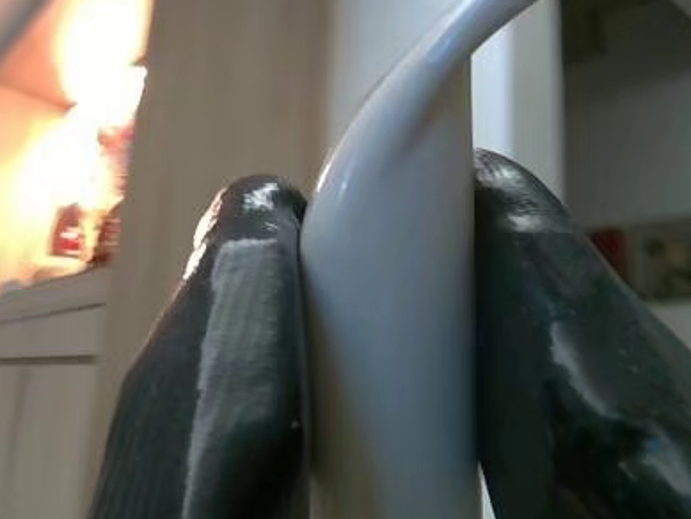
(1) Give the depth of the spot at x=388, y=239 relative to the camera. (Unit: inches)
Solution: 2.9
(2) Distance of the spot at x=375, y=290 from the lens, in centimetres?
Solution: 7.4
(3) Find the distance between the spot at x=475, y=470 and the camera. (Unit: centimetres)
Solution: 8.2
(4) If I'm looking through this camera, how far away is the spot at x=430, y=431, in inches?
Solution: 3.1
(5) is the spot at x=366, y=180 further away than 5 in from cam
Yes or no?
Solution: No
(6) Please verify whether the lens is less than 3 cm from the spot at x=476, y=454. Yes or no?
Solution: No
